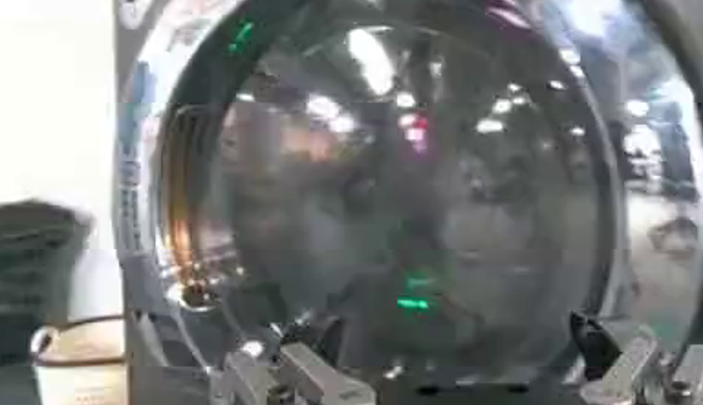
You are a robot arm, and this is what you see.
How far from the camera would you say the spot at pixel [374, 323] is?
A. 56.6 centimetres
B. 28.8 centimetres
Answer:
A
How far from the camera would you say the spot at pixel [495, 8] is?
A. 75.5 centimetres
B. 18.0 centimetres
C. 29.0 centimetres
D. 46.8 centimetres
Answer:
D
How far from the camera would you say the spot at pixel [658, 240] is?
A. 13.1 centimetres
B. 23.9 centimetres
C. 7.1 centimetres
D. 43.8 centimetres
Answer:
D
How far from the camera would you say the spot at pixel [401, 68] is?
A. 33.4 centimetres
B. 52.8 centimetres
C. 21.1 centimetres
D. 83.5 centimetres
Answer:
B
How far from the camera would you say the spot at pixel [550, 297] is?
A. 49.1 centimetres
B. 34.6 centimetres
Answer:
A
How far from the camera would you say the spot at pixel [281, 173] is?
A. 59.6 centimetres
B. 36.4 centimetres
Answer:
A
